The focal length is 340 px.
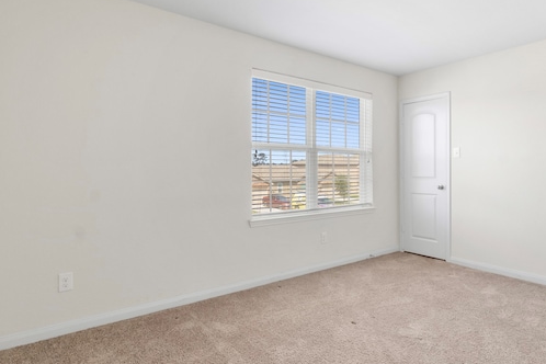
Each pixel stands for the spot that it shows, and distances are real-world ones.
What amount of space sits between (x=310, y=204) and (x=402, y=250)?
1.75 metres

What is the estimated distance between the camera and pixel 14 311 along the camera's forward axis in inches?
92.4

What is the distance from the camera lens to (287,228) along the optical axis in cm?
359

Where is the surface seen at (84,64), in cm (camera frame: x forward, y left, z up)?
(252, 134, 85)

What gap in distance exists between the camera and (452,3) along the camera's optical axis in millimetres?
2517

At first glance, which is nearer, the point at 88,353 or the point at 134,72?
the point at 88,353

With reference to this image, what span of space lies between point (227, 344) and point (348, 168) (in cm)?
257

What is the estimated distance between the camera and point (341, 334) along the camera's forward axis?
2355mm

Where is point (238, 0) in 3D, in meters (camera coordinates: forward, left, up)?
(2.60, 0.26, 1.41)

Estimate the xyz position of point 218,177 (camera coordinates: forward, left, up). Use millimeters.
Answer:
(3135, 484, 49)

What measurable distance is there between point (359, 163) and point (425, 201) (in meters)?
1.03

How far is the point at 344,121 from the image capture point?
4117 mm

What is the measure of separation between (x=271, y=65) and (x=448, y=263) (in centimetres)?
312

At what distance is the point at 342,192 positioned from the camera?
4139 millimetres

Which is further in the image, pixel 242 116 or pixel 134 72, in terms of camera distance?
pixel 242 116

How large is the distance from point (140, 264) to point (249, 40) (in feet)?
7.34

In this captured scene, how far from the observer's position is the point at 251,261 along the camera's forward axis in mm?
3349

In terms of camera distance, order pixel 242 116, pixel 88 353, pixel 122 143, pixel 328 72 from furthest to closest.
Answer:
1. pixel 328 72
2. pixel 242 116
3. pixel 122 143
4. pixel 88 353

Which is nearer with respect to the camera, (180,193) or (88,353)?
(88,353)

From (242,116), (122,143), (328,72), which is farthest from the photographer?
(328,72)

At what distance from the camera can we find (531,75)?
327 cm

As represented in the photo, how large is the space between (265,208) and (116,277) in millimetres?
1439

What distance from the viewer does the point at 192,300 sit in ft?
9.87
